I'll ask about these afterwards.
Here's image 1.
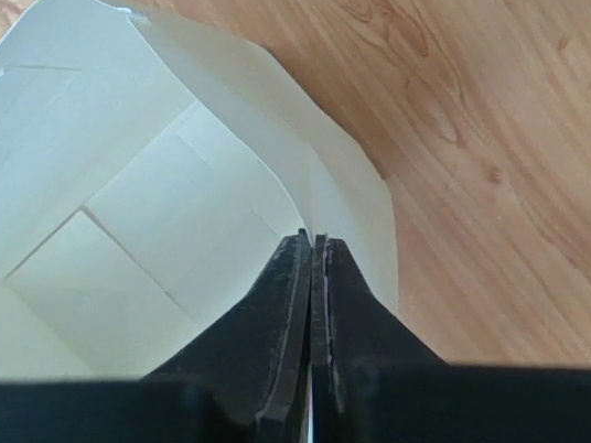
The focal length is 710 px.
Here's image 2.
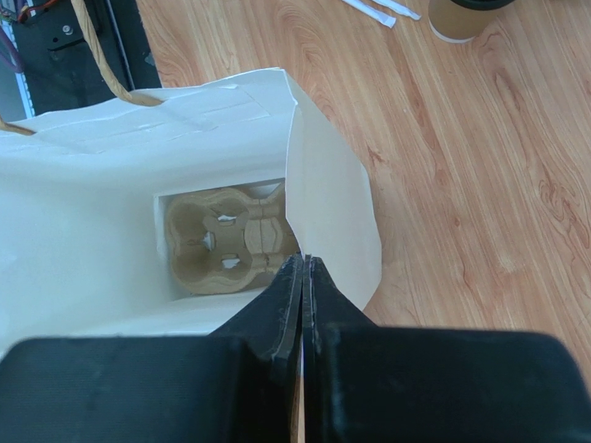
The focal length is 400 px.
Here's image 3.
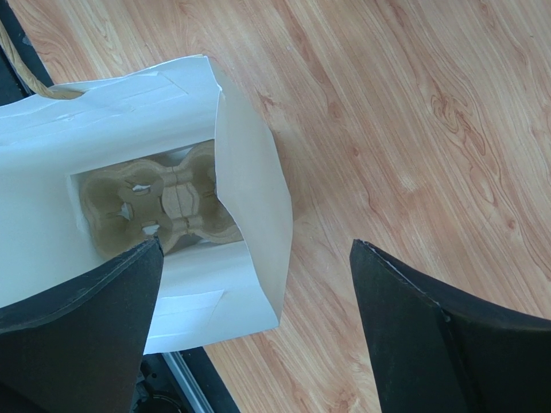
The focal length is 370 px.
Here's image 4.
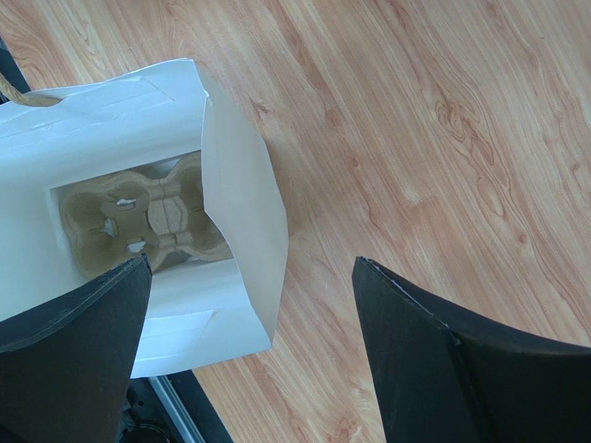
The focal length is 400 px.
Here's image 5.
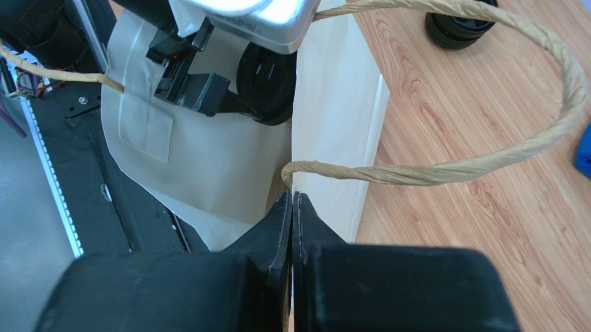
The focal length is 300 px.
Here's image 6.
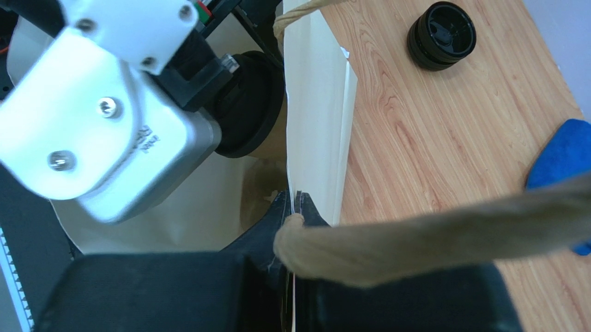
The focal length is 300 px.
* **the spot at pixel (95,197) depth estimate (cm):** 7.9
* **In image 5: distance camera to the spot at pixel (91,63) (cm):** 44.0
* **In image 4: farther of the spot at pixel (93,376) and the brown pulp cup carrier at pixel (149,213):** brown pulp cup carrier at pixel (149,213)
